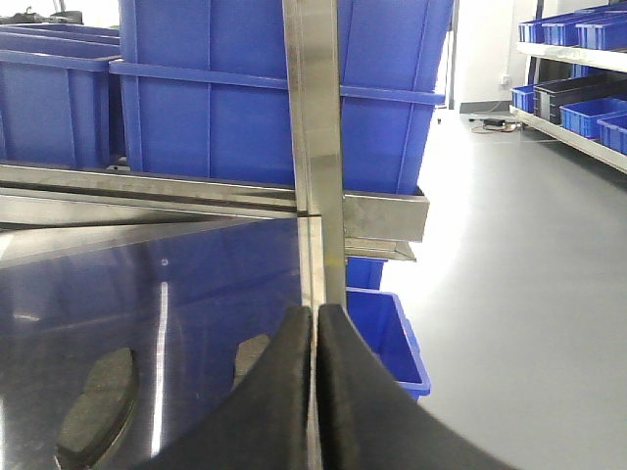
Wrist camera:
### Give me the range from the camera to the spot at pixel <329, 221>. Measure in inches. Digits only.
26.3

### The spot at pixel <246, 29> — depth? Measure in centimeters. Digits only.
66.5

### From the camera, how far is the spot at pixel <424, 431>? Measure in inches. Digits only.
2.6

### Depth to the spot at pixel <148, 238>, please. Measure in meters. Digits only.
0.624

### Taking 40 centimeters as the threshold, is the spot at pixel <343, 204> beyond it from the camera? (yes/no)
Yes

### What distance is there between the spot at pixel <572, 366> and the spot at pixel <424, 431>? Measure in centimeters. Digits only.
187.5

